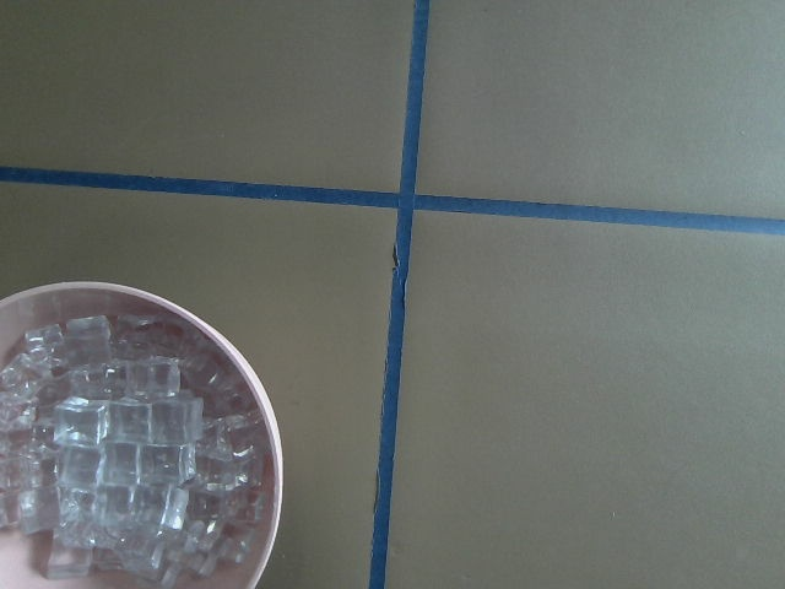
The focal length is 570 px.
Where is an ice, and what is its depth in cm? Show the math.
Location: (80, 417)
Edges: (55, 420), (106, 420)
Apparent size = 106 − 55 = 51 px
Real size ≈ 2.9 cm
Depth = focal length × real size ÷ apparent size = 570 × 2.9 ÷ 51 = 32.4 cm
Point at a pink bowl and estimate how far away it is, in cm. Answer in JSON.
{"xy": [53, 303], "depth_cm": 30.3}
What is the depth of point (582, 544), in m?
0.37
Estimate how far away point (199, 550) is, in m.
0.33
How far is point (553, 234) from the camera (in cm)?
37.8
